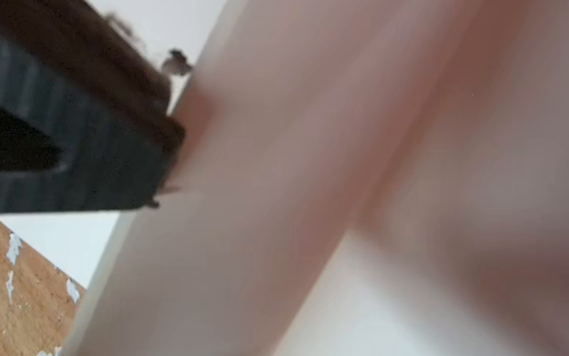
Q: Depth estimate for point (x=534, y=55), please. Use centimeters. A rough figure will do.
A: 13 centimeters
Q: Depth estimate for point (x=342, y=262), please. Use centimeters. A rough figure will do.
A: 15 centimeters
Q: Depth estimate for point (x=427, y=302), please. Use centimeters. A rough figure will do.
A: 14 centimeters
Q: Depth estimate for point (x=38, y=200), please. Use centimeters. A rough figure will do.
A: 6 centimeters
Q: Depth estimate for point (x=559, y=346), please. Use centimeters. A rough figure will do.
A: 14 centimeters
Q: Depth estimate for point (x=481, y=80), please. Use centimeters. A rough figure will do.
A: 13 centimeters
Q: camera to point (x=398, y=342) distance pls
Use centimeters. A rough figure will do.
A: 15 centimeters
